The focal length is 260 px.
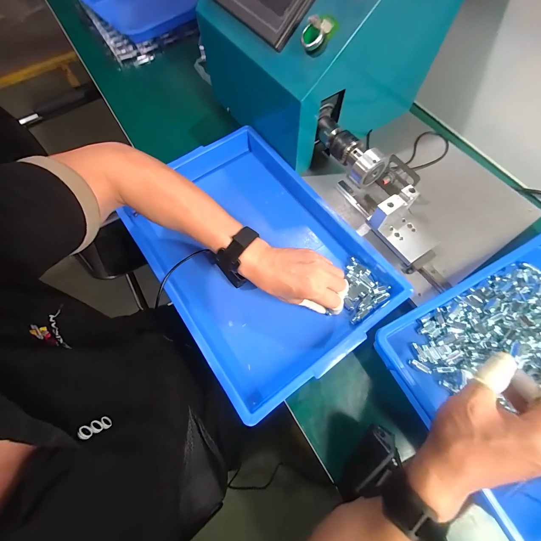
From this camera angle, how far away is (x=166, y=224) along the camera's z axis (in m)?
0.348

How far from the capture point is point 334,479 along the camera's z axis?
312 millimetres

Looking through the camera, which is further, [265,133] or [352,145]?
[265,133]

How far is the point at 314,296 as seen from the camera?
326mm

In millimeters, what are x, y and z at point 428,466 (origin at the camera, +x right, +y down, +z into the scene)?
(149, 185, 243)

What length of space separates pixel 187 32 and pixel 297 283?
0.778 metres

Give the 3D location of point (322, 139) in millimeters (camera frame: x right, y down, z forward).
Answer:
(85, -212, 414)

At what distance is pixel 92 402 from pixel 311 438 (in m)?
0.256

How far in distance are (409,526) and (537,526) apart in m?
0.148

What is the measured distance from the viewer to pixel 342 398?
14.04 inches

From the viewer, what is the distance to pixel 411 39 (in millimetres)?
386

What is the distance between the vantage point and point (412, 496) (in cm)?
24.6

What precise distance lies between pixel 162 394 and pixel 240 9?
1.822ft

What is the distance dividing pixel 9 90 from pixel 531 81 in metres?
2.841

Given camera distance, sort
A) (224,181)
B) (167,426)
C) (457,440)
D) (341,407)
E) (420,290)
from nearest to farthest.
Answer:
(457,440) → (167,426) → (341,407) → (420,290) → (224,181)

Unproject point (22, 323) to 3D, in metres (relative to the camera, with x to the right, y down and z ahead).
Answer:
(-0.215, 0.046, 0.223)

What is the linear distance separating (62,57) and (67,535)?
2.698 meters

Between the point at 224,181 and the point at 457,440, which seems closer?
the point at 457,440

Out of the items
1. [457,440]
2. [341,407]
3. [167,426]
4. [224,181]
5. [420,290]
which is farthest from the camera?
[224,181]

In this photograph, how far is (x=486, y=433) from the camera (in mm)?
227

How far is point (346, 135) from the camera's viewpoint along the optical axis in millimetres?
384

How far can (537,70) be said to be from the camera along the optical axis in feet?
1.289

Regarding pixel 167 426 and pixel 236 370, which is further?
pixel 236 370
